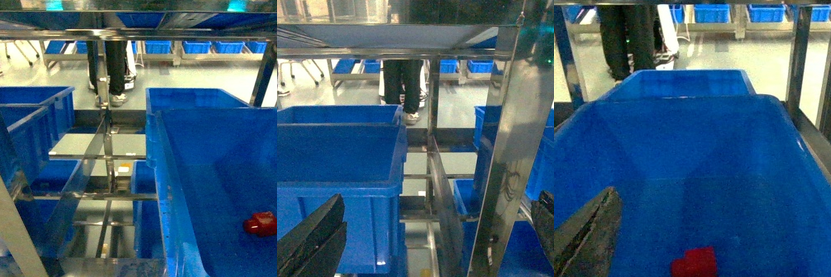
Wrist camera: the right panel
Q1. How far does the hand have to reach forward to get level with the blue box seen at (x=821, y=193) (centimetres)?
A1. 17.2 centimetres

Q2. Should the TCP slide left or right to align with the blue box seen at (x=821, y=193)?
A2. right

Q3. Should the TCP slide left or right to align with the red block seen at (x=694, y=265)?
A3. left

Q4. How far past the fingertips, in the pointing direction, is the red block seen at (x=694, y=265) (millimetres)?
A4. 192 millimetres

